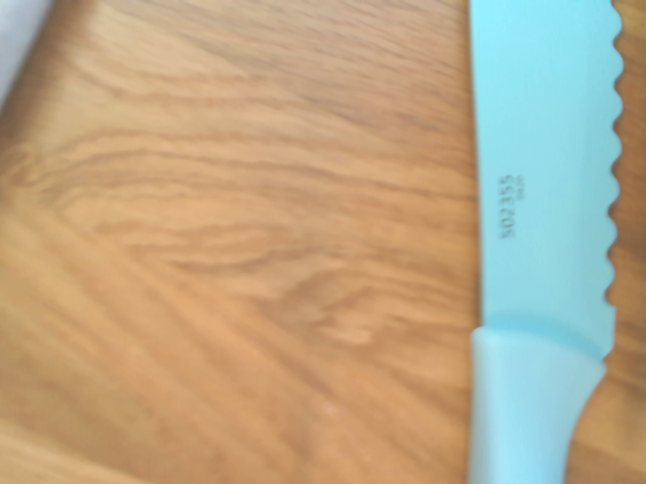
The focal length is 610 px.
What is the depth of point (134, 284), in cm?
14.8
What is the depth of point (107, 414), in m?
0.149
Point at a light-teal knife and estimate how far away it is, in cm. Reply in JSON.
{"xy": [548, 65], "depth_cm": 14.7}
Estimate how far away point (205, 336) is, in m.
0.150
